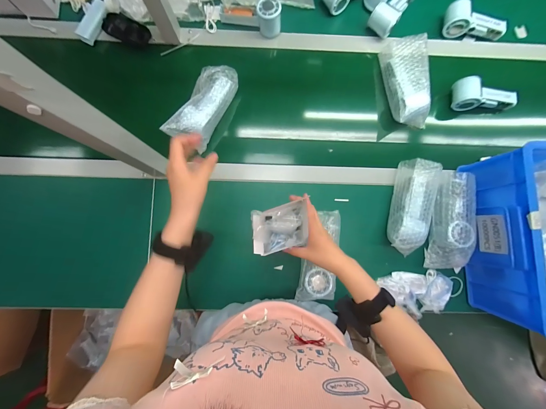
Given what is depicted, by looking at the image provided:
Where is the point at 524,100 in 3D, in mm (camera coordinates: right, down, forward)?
(849, -352, 781)

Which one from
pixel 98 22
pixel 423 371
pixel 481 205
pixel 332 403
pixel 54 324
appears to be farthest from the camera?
pixel 54 324

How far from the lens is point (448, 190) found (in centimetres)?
51.3

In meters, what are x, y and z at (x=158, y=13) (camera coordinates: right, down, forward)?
(-0.249, -0.414, 0.501)

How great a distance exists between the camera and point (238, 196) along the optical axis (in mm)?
541

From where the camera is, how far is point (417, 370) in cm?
32.4

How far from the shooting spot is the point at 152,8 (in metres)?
0.487

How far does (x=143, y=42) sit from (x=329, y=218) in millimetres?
617

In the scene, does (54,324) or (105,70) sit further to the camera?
(54,324)

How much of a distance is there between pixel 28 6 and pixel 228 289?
83.5cm

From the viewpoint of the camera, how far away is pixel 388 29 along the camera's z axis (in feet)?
1.834

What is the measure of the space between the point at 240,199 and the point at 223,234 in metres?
0.089

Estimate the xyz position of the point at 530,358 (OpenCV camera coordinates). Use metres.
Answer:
(1.461, 0.879, 1.315)

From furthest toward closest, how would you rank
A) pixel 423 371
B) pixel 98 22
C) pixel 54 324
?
pixel 54 324, pixel 98 22, pixel 423 371

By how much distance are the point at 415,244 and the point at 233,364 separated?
447 mm

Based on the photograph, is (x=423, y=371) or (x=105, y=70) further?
(x=105, y=70)

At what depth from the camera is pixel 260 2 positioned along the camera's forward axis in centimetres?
53.8

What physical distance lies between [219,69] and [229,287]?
0.491 m

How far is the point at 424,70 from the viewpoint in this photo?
524 mm

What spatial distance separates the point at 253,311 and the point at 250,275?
0.171m

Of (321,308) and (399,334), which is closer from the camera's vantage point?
(399,334)

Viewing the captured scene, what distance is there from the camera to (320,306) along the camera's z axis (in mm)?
493

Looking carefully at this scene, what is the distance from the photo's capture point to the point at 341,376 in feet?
0.668
